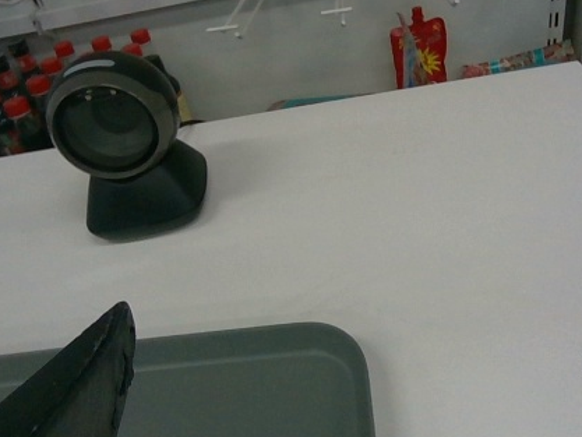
[INFO] distance the spot at pixel (x=130, y=36) to the spot at pixel (x=376, y=18) (centimeters): 44.8
[INFO] sensor-to-spot at pixel (x=130, y=36) distance (centimeters): 101.2
[INFO] depth at the spot at pixel (x=376, y=18) (centimeters): 97.5
